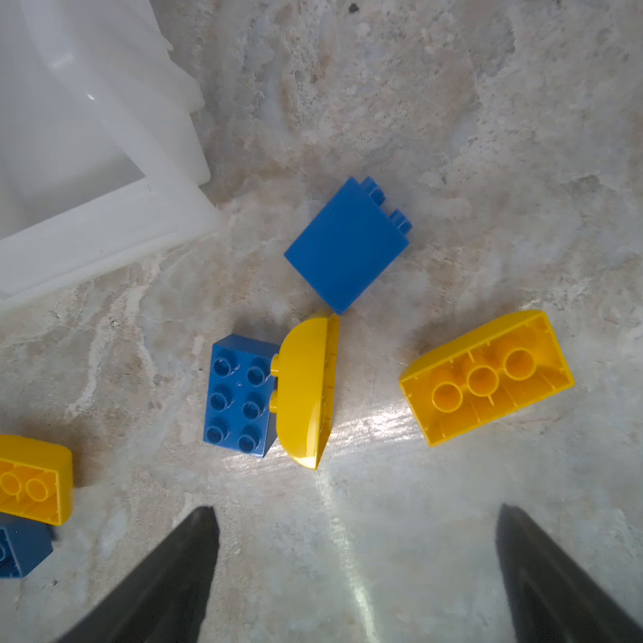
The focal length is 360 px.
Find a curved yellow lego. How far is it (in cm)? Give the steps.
Pixel: (304, 365)
Endpoints: (295, 461), (307, 320)
Size in pixels = sqrt((307 - 295)**2 + (461 - 320)**2) = 142 px
Real size ~ 5.8 cm
Depth = focal length * real size / size in pixels = 360 * 5.8 / 142 = 14.7 cm
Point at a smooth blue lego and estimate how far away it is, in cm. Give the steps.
Pixel: (353, 239)
Endpoints: (309, 283), (381, 209)
Size in pixels = sqrt((381 - 309)**2 + (283 - 209)**2) = 103 px
Real size ~ 3.8 cm
Depth = focal length * real size / size in pixels = 360 * 3.8 / 103 = 13.3 cm
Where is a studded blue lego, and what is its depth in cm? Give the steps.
Pixel: (7, 541)
Endpoints: (5, 514), (8, 577)
Size in pixels = sqrt((8 - 5)**2 + (577 - 514)**2) = 63 px
Real size ~ 3.7 cm
Depth = focal length * real size / size in pixels = 360 * 3.7 / 63 = 21.1 cm
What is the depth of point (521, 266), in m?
0.16
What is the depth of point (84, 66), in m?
0.09
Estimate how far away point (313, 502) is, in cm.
19.9
